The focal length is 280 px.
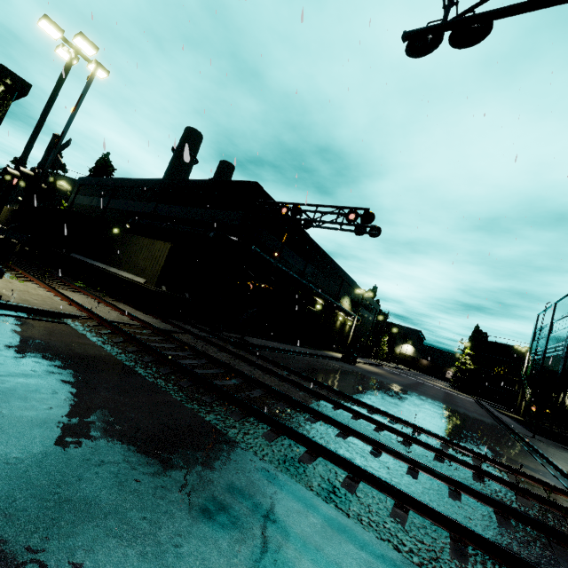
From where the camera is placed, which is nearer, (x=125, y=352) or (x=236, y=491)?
(x=236, y=491)

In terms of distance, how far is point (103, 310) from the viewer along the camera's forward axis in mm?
12227

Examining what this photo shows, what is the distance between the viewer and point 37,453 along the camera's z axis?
330 centimetres

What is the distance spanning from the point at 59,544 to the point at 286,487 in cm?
287

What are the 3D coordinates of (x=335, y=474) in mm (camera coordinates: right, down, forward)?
(898, 3291, 4910)

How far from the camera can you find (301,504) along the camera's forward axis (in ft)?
13.2

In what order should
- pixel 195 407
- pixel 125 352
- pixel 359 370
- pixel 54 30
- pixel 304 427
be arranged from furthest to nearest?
pixel 359 370 > pixel 54 30 > pixel 125 352 > pixel 304 427 > pixel 195 407

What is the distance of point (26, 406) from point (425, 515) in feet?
20.2

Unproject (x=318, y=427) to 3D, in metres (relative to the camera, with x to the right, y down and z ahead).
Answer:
(0.84, 3.54, 7.01)

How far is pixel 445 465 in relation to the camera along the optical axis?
7504mm

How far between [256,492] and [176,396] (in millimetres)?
3022

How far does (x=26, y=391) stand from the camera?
4.49 m

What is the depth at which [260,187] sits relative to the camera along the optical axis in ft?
69.4

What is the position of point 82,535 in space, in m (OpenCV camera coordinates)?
(-1.79, 2.24, 2.53)

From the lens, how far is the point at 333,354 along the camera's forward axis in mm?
35656

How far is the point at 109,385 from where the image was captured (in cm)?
574

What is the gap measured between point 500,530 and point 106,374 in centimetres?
808

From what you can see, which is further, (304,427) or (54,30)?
(54,30)

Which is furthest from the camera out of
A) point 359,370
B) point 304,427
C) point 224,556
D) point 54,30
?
point 359,370

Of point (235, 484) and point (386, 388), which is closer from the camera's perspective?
point (235, 484)

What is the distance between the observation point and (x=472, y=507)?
5.43 meters

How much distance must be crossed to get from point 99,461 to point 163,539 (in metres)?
1.38

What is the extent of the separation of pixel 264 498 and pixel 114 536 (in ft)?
6.32
